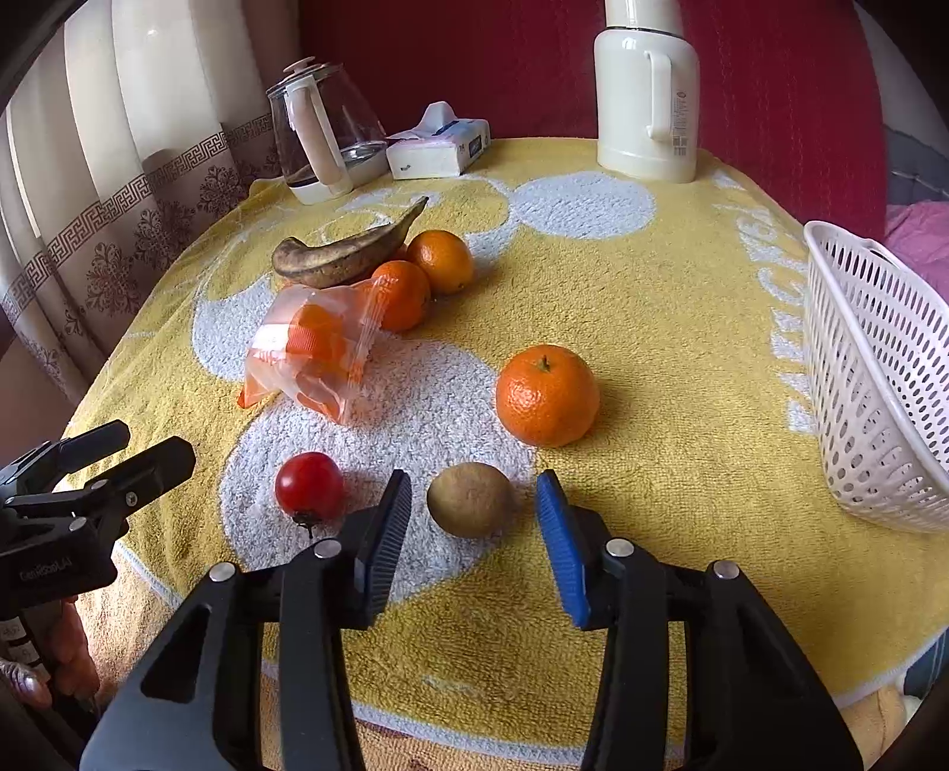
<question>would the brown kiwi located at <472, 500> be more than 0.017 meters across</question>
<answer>yes</answer>
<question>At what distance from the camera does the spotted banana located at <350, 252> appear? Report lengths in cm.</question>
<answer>It's 18.1 centimeters away.</answer>
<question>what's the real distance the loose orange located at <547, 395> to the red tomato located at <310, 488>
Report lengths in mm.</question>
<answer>Around 93 millimeters, point to point.</answer>
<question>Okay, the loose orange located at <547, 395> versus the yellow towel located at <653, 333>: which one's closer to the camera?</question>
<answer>Closer: the loose orange</answer>
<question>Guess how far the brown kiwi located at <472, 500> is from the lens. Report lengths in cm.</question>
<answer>I'd estimate 11.2 centimeters.</answer>
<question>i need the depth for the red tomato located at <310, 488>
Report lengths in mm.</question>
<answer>Looks like 123 millimeters.</answer>
